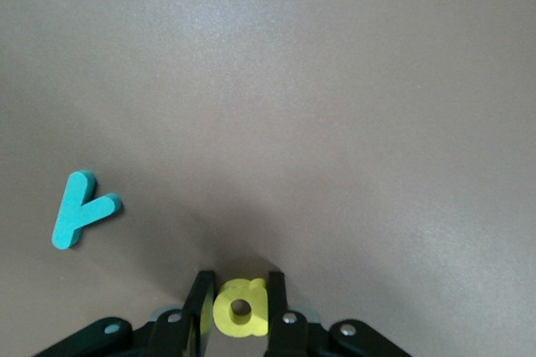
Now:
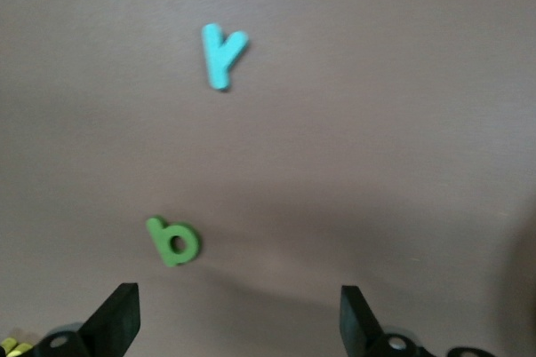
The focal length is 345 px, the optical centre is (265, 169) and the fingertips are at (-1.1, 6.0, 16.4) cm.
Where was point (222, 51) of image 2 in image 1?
[83, 208]
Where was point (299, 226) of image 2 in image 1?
out of view
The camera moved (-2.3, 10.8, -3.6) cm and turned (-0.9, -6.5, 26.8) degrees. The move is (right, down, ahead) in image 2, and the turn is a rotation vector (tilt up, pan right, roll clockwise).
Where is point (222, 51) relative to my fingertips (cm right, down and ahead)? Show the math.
Match in image 1: (83, 208)
Lens distortion: small
Corrected for the turn = (83, 208) rotated by (0.9, 6.5, -26.8) degrees = (163, 266)
Shift in y = 266 - 51 = 215 px
Pixels from centre = 266 - 169 = 97 px
Depth = (focal length · move down - pixels from centre · move ahead) / shift = (345 · 10.8 - 97 · (-3.6)) / 215 = (3726 - (-349.2)) / 215 = 4075.2 / 215 = 19.0 cm
Right of the camera = (x - centre x) · depth / focal length = (222 - 265) · 19.0 / 345 = -2.4 cm
Down from the camera = (y - centre y) · depth / focal length = (51 - 169) · 19.0 / 345 = -6.5 cm
From the fingertips = (right, down, depth) - fingertips = (-2.4, -6.5, 19.0) - (-1.1, 6.0, 16.4) = (-1.3, -12.5, 2.6) cm
Between the fingers? no
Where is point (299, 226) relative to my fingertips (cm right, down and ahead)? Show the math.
Match in image 1: out of view, so can't triangulate
Estimated depth ≈ 20.7 cm
Right of the camera = (x - centre x) · depth / focal length = (299 - 265) · 20.7 / 345 = 2.0 cm
Down from the camera = (y - centre y) · depth / focal length = (226 - 169) · 20.7 / 345 = 3.4 cm
From the fingertips = (right, down, depth) - fingertips = (2.0, 3.4, 20.7) - (-1.1, 6.0, 16.4) = (3.1, -2.6, 4.3) cm
Between the fingers? no
